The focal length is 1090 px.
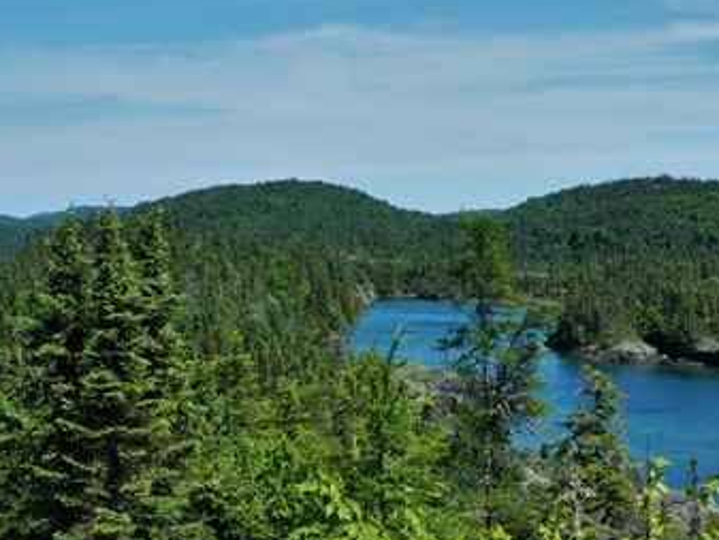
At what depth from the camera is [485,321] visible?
105ft

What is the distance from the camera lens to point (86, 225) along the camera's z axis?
34.4 meters

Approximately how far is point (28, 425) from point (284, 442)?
372 inches

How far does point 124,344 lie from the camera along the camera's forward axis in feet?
76.6

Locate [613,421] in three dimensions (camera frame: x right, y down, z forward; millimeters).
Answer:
(7940, 4784, 34064)

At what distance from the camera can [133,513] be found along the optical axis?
78.3 ft

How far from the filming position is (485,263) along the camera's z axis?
32.1m

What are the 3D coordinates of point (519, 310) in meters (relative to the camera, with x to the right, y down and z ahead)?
(4.75, 1.25, 32.43)

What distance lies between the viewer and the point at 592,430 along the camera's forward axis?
32.9 m

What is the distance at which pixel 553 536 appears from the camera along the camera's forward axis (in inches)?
208

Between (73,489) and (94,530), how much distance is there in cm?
174

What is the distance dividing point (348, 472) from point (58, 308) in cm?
842

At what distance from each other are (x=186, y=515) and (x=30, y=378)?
18.1 feet

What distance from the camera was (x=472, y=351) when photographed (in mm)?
32158

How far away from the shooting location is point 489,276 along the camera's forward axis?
106ft

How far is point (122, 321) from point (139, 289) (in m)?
0.99

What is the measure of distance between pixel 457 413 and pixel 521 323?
327 cm

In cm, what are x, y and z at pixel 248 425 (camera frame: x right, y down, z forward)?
(-571, 807, 5572)
